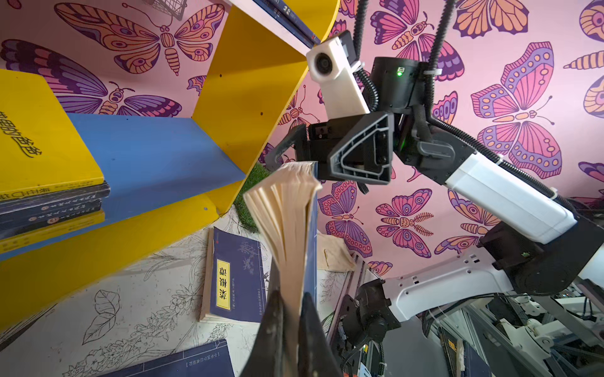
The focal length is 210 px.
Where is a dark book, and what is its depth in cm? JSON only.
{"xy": [233, 300], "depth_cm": 39.8}
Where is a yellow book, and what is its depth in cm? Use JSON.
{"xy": [49, 162], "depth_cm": 18.9}
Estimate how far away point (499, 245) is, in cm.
36.1
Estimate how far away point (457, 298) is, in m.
0.382
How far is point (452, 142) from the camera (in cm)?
27.6
